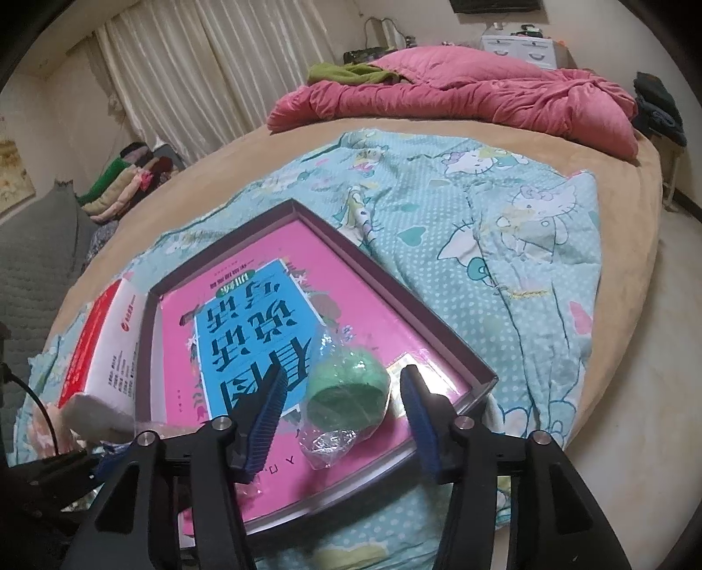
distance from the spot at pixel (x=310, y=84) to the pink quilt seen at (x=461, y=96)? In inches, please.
26.4
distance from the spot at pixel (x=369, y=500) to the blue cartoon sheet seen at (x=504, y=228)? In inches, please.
9.2
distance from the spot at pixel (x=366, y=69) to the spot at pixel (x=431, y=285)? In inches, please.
41.4
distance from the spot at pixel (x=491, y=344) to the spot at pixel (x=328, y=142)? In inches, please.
24.3
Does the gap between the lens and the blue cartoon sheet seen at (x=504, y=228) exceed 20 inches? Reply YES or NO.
NO
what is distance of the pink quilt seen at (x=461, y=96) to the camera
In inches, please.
17.1
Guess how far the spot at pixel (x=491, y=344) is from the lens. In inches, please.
6.0
